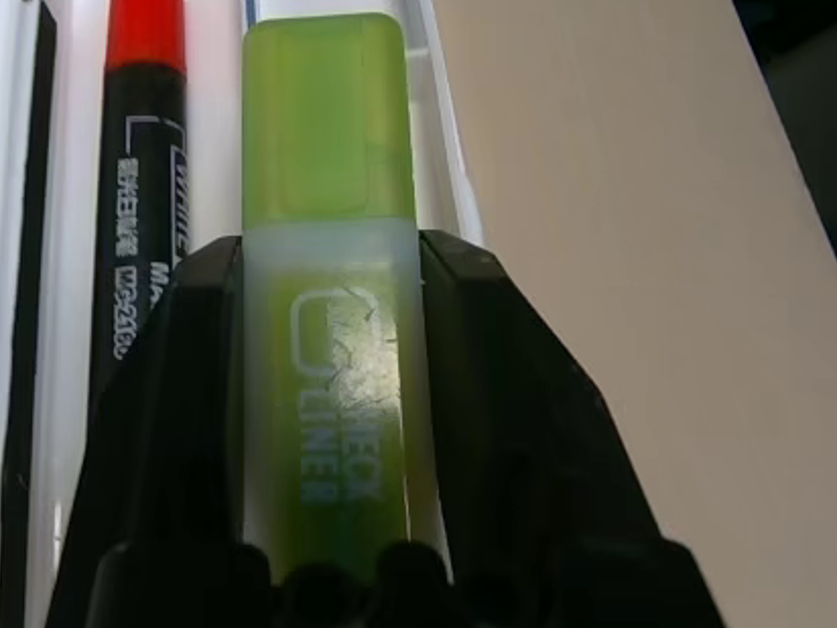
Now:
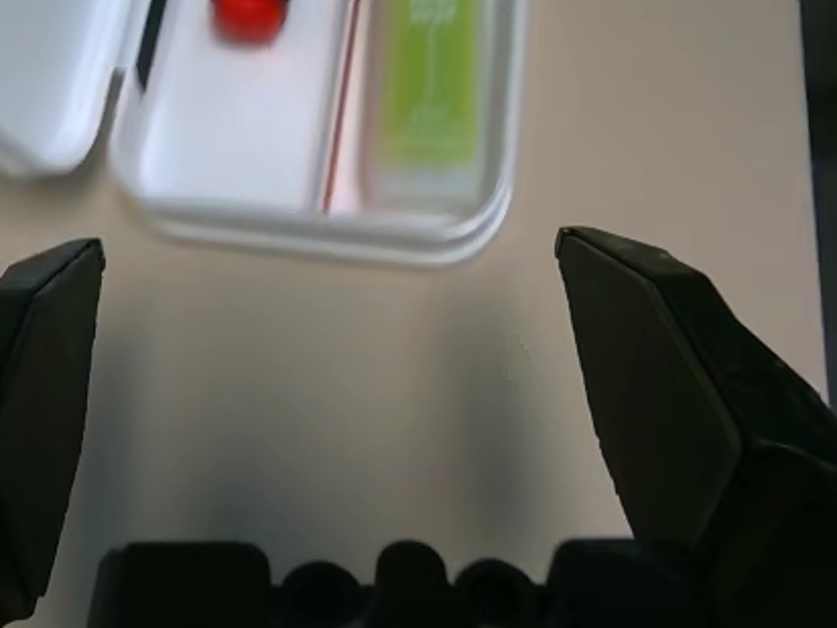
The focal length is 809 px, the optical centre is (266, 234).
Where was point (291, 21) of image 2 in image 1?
hidden
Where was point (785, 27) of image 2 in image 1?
out of view
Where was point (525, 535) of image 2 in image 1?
out of view
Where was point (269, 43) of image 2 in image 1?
hidden
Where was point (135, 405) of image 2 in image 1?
out of view
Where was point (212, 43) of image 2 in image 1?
hidden
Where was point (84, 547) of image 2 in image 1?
out of view
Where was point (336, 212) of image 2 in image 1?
out of view
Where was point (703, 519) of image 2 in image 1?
on the gripper
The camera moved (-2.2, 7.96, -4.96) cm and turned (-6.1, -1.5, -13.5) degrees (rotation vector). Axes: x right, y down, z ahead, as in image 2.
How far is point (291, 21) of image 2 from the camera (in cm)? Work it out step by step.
Match in image 1: hidden, so can't triangulate
Depth by eye ≈ 18.6 cm
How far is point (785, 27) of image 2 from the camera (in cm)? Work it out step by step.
Match in image 1: out of view, so can't triangulate
Depth by eye ≈ 17.8 cm
